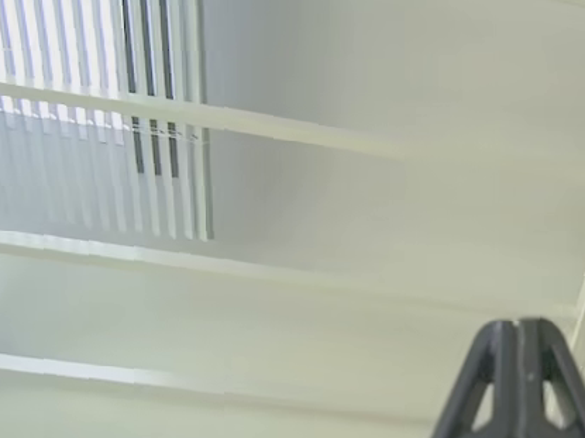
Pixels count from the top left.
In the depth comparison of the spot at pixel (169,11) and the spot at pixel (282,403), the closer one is the spot at pixel (169,11).
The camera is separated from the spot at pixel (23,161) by 42.4 inches.
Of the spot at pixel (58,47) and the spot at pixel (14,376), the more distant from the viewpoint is the spot at pixel (14,376).
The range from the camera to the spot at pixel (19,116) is 40.7 inches.
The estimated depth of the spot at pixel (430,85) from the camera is 38.3 inches.
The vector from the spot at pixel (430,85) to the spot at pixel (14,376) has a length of 28.5 inches.
